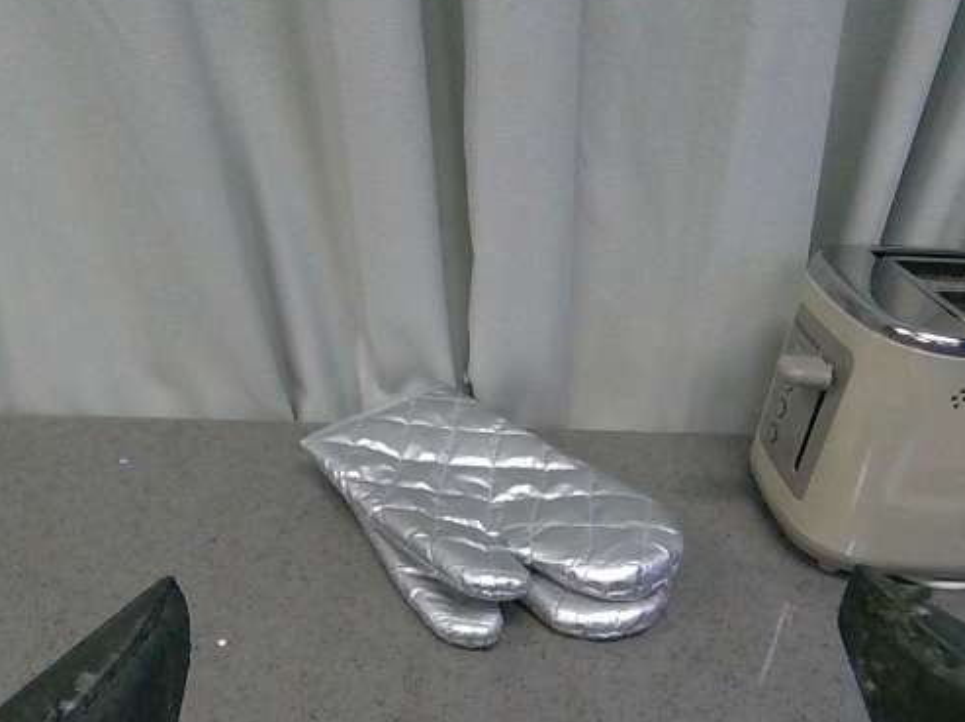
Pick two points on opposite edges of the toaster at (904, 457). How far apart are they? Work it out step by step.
True size ≈ 22.5 cm
Edges: (904, 251), (904, 574)
Apparent size = 574 - 251 = 323 px
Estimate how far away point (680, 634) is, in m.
0.48
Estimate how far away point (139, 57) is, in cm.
52.7
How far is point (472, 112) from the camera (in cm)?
52.8
